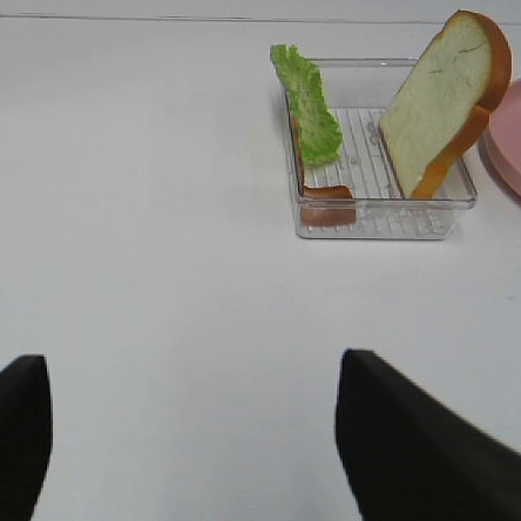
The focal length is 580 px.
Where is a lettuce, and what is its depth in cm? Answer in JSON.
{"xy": [319, 136], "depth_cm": 52.4}
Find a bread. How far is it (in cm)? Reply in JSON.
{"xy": [440, 110], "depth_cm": 45.9}
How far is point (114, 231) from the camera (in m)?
0.477
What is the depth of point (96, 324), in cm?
41.9
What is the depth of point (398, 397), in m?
0.096
